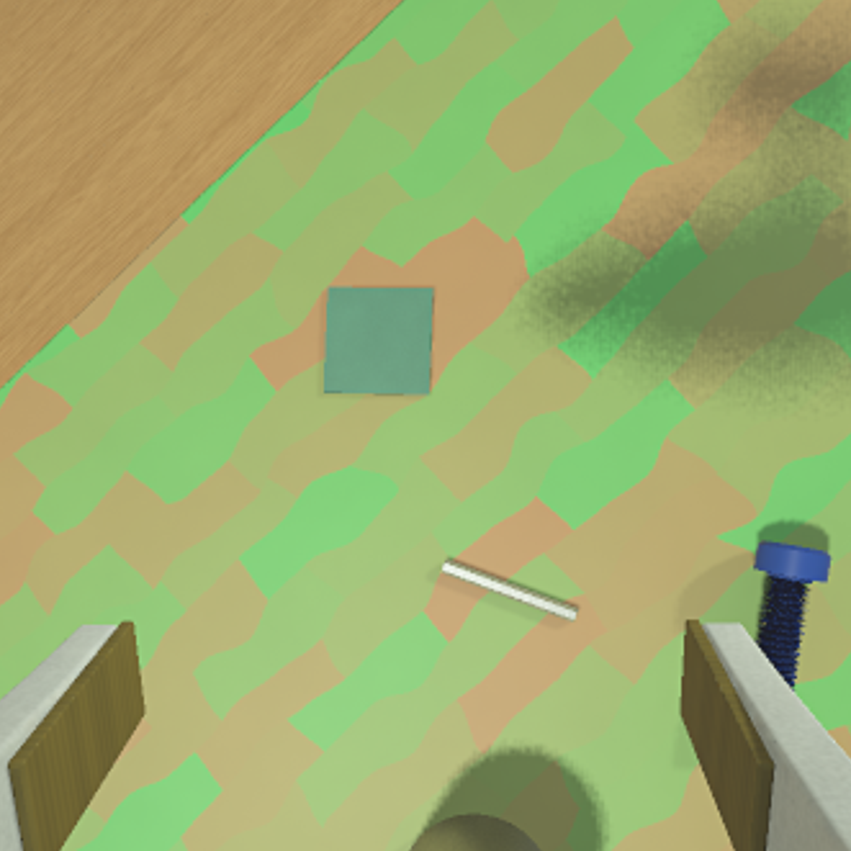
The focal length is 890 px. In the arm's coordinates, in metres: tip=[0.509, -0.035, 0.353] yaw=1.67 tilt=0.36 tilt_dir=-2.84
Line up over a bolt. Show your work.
Bolt: at (785, 600)
Where the gripper would land: (500, 559)
Offset right in the picture ≈ 0.124 m
Offset up in the picture ≈ -0.016 m
Picture right, in the arm's axes = (cos(yaw), sin(yaw)) = (cos(1.67), sin(1.67)) = (-0.099, 0.995)
Picture up, in the arm's axes = (-sin(yaw), cos(yaw)) = (-0.995, -0.099)
Move = offset right * picture right + offset up * picture up = 0.124 * (-0.099, 0.995) + (-0.016) * (-0.995, -0.099) = (0.004, 0.125) m
New position = tip + move = (0.509, -0.035) + (0.004, 0.125) = (0.513, 0.090) m
Distance to move = sqrt(0.004^2 + 0.125^2) = 0.125 m
Lined up already (within 0.02 m)? 0.125 >= 0.02, so no
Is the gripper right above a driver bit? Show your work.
Driver bit: at (510, 590)
Where the gripper would land: (500, 559)
Offset right in the picture ≈ 0.005 m
Offset up in the picture ≈ -0.014 m
Picture right, in the arm's axes = (cos(yaw), sin(yaw)) = (cos(1.67), sin(1.67)) = (-0.099, 0.995)
Picture up, in the arm's axes = (-sin(yaw), cos(yaw)) = (-0.995, -0.099)
Move = offset right * picture right + offset up * picture up = 0.005 * (-0.099, 0.995) + (-0.014) * (-0.995, -0.099) = (0.013, 0.006) m
New position = tip + move = (0.509, -0.035) + (0.013, 0.006) = (0.522, -0.029) m
Distance to move = sqrt(0.013^2 + 0.006^2) = 0.014 m
Lined up (within 0.02 m)? 0.014 < 0.02, so yes
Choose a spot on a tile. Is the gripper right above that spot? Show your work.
Tile: at (379, 340)
Where the gripper would land: (500, 559)
Offset right in the picture ≈ -0.058 m
Offset up in the picture ≈ 0.106 m
Picture right, in the arm's axes = (cos(yaw), sin(yaw)) = (cos(1.67), sin(1.67)) = (-0.099, 0.995)
Picture up, in the arm's axes = (-sin(yaw), cos(yaw)) = (-0.995, -0.099)
Move = offset right * picture right + offset up * picture up = -0.058 * (-0.099, 0.995) + 0.106 * (-0.995, -0.099) = (-0.100, -0.068) m
New position = tip + move = (0.509, -0.035) + (-0.100, -0.068) = (0.409, -0.103) m
Distance to move = sqrt((-0.100)^2 + (-0.068)^2) = 0.121 m
Lined up (within 0.02 m)? 0.121 >= 0.02, so no
